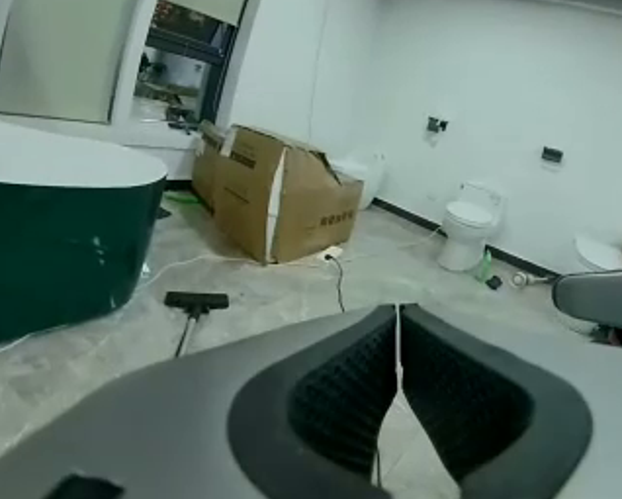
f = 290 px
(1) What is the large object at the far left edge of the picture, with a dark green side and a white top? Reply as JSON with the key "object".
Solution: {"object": "bathtub"}
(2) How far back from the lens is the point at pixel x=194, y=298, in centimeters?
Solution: 130 cm
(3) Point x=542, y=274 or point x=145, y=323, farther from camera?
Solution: point x=542, y=274
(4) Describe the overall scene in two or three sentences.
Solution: The view looks out over a gripper with dark, textured inner pads into a white-walled room with a pale tiled floor. A dark green tub-like fixture with a white top stands on the left, brown cardboard packaging sits near the window, and white toilets are placed along the wall on the right. A floor-cleaning head and some cables lie on the floor.
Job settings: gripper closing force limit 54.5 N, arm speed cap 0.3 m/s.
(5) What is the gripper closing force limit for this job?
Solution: 54.5 N
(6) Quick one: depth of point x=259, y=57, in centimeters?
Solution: 218 cm
